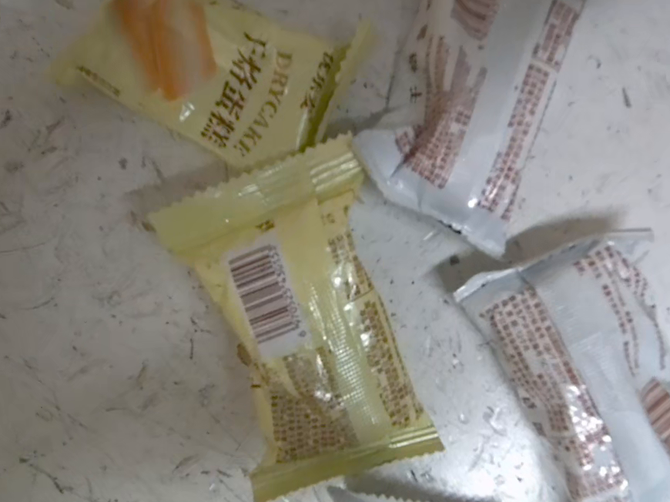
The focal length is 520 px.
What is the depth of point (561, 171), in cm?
15.3
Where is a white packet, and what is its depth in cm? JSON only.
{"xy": [561, 312], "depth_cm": 13.7}
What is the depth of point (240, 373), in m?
0.156
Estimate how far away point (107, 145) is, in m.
0.151
